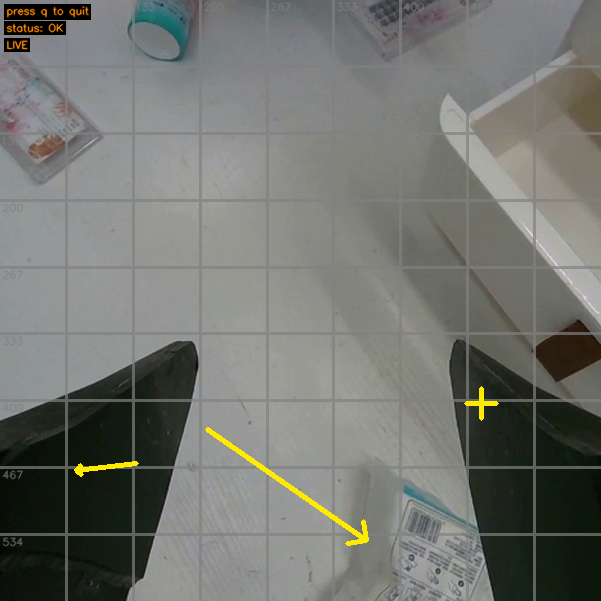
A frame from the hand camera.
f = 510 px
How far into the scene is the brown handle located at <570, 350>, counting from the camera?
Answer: 9.3 in.
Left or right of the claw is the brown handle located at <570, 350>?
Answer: Right.
